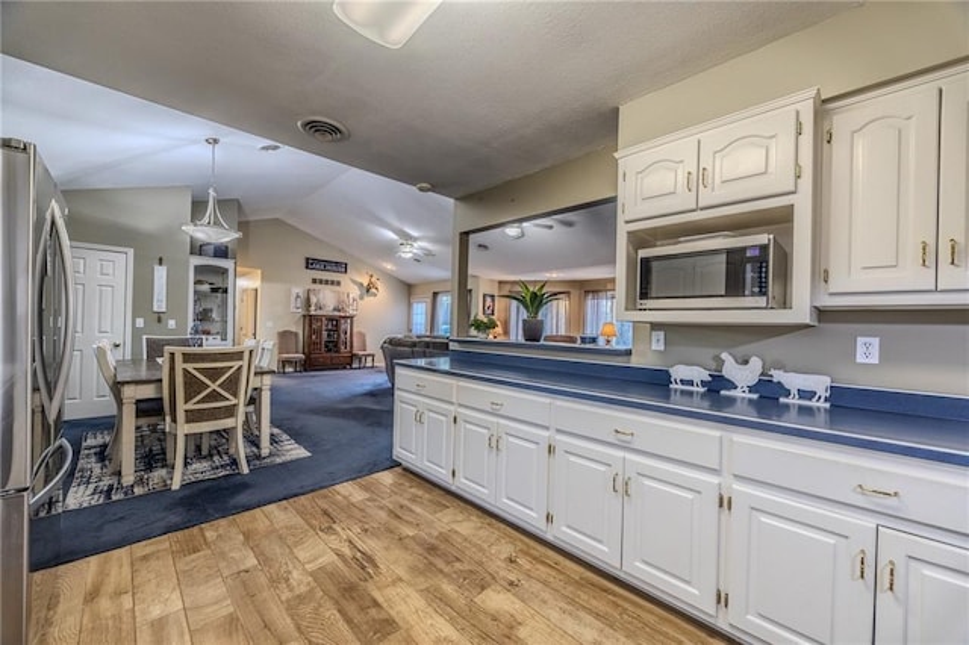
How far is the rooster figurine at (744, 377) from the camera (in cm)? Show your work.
Edges: (727, 352), (727, 394)
Physical size ~ 19.2 cm
Apparent size = 394 - 352 = 42 px
Focal length ~ 410 px
Distance from the camera = focal length * physical size / apparent size = 410 * 19.2 / 42 = 187.4 cm
